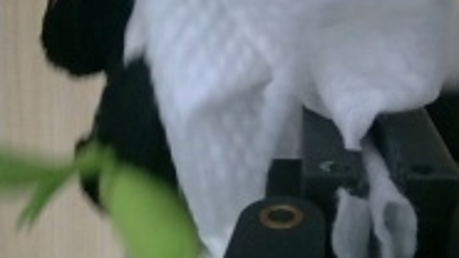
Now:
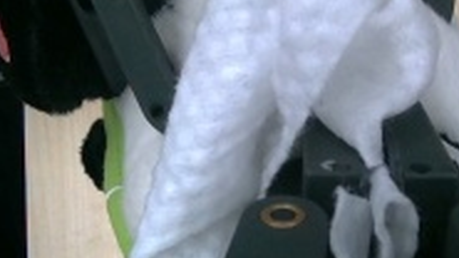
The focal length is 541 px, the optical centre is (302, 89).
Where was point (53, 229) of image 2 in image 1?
[27, 243]
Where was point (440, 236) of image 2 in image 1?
on the gripper
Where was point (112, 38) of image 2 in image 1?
moved
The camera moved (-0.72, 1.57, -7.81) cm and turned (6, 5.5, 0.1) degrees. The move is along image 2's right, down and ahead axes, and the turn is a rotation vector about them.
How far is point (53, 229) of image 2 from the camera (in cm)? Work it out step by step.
In image 1: (27, 243)
Lens distortion: small
Without the rotation = (27, 243) rotated by (-6, -5.5, -0.1) degrees = (-54, 318)
Shift in x = -54 - 53 = -107 px
Pixels from centre = -54 - 302 = -356 px
Depth = (focal length * move right - pixels from centre * move ahead) / shift = (541 * (-0.72) - (-356) * (-7.81)) / (-107) = (-389.52 - 2780.36) / (-107) = -3169.88 / (-107) = 29.6 cm
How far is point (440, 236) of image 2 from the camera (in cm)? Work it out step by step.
In image 1: it moves with the camera, so can't triangulate
Depth by eye ≈ 7.8 cm
